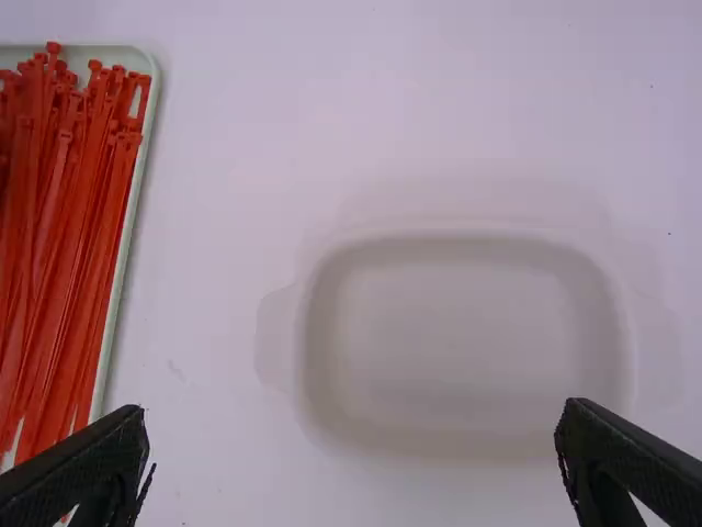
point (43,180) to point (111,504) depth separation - 25.5 centimetres
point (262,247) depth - 31.5 centimetres
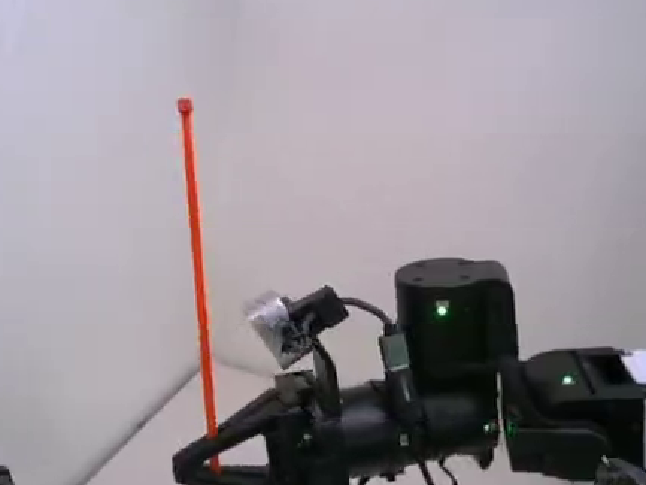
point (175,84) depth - 80.8 centimetres
